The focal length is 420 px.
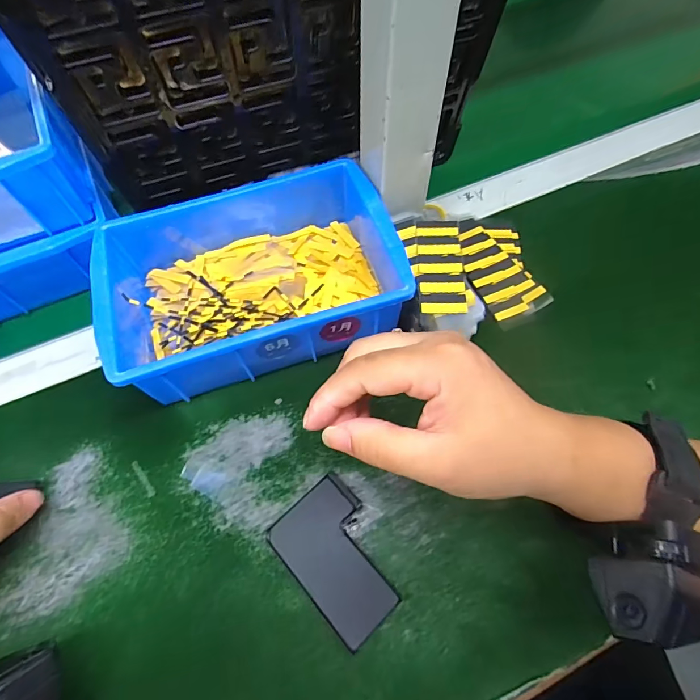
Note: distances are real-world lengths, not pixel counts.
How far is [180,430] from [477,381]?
210 millimetres

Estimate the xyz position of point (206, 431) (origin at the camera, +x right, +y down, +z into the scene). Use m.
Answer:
(-0.099, 0.057, 0.289)

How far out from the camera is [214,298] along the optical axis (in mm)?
310

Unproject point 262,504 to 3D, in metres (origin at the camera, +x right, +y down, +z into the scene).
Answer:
(-0.055, 0.098, 0.264)

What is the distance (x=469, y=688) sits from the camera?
0.706 feet

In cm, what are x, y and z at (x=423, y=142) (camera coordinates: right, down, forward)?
(5.0, -14.1, 28.4)

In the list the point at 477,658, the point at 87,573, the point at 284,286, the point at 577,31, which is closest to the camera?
the point at 477,658

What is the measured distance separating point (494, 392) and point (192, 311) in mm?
226

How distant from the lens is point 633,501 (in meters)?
0.188

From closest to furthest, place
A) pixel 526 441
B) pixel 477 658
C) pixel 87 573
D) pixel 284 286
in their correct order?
1. pixel 526 441
2. pixel 477 658
3. pixel 87 573
4. pixel 284 286

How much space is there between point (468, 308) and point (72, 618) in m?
0.298

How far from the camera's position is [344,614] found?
230mm

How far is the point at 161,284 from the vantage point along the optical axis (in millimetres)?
332

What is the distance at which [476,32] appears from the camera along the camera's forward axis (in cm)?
30.0

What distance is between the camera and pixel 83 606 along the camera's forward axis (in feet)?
0.785

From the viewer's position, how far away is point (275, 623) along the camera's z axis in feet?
0.764

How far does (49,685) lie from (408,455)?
0.196m

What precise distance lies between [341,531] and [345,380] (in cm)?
11.5

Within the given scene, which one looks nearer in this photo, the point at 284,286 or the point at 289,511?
the point at 289,511

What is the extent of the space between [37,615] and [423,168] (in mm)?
369

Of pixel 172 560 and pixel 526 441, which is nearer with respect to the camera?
pixel 526 441

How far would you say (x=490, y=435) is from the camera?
6.73 inches

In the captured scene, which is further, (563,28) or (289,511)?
(563,28)
